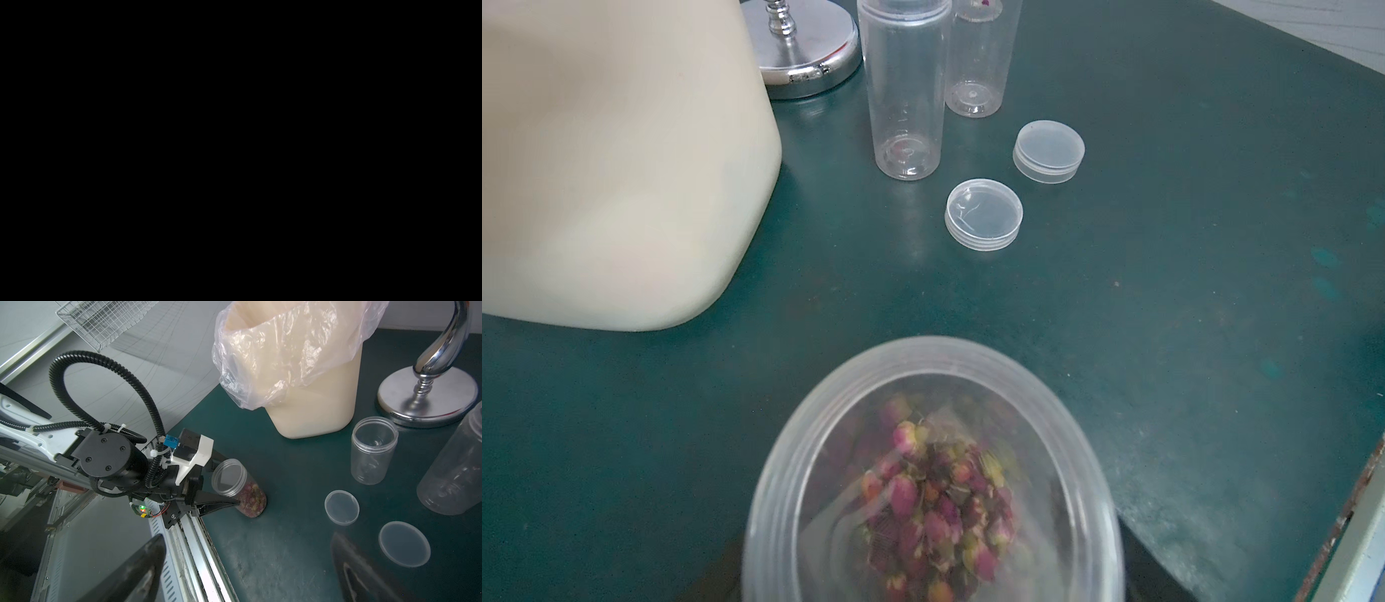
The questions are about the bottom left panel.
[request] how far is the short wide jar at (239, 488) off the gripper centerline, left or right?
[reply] Maybe 1.5cm to the left.
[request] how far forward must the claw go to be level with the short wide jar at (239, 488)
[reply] I'd say 15.9cm.
